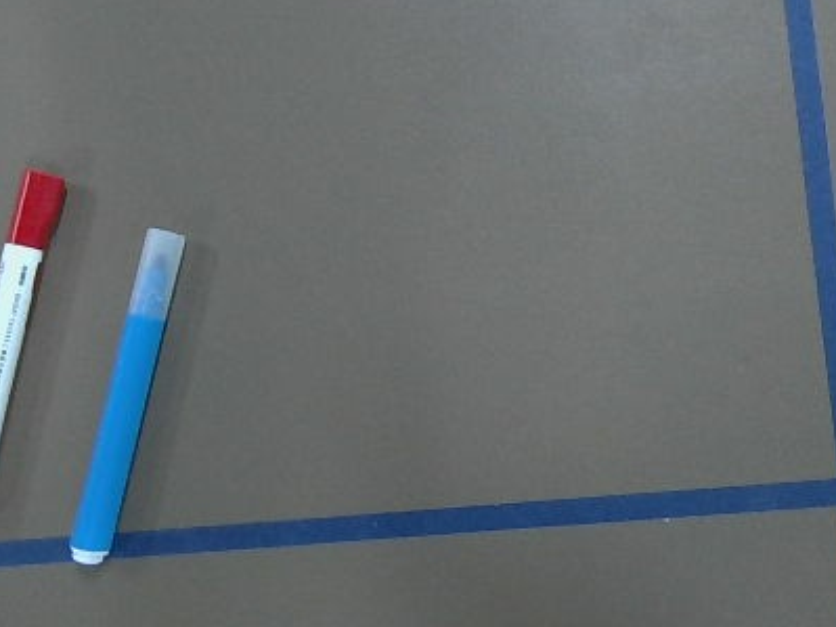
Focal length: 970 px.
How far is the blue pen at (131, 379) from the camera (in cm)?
37.7
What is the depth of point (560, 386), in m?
0.374
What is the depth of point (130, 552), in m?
0.385
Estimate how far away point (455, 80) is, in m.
0.388
